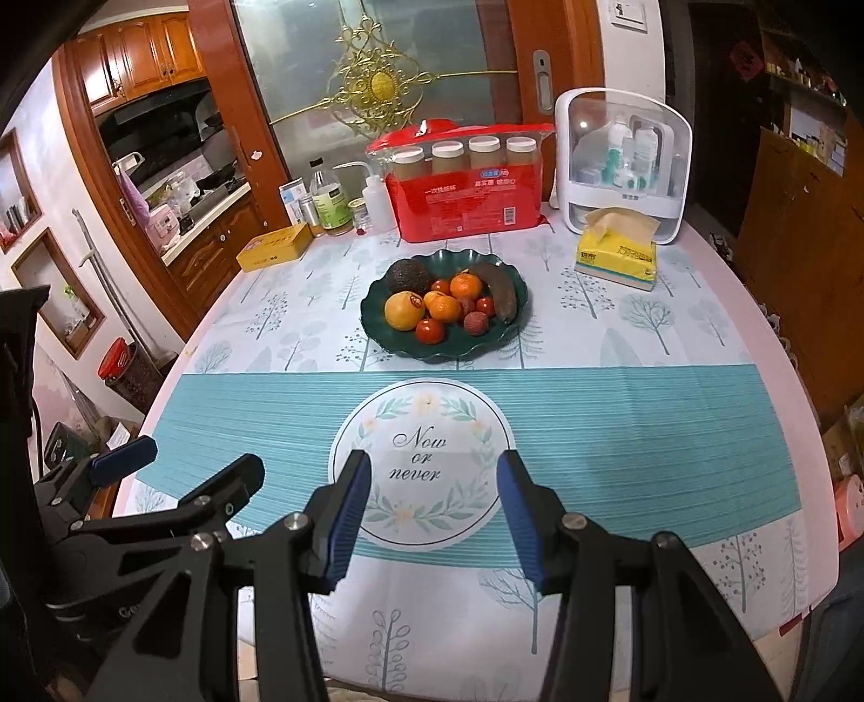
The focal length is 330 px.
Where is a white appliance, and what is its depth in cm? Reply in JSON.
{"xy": [625, 147], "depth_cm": 44.3}
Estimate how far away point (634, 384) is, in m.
0.343
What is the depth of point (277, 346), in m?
0.493
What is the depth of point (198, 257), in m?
1.231
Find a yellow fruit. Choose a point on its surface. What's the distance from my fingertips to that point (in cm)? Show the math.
Where the fingertips would meet: at (436, 462), depth: about 12.9 cm
Yellow fruit: at (403, 308), depth: about 42.3 cm
Ahead = object depth - fingertip depth = 42.3 - 12.9 = 29.4 cm
Right of the fingertips: about -4.0 cm
Down from the fingertips: about -11.8 cm
Total distance = sqrt(ahead^2 + right^2 + down^2) = sqrt(29.4^2 + (-4.0)^2 + (-11.8)^2) = 31.9 cm
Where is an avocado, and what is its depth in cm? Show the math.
Location: (406, 274)
Opposite edges: (385, 274), (433, 278)
Size in pixels = sqrt((433 - 385)^2 + (278 - 274)^2) = 48 px
Actual size: about 7.1 cm
Depth = focal length * actual size / size in pixels = 330 * 7.1 / 48 = 48.8 cm
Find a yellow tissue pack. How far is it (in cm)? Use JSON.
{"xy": [616, 249], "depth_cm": 42.7}
